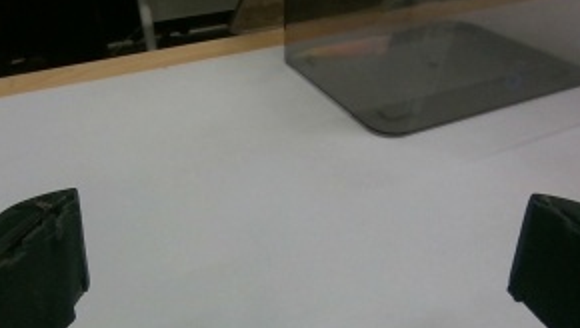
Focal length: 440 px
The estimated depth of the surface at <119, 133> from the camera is 31.0 cm.
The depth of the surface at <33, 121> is 32.2 cm.
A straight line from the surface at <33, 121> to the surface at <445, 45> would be 29.8 cm long.
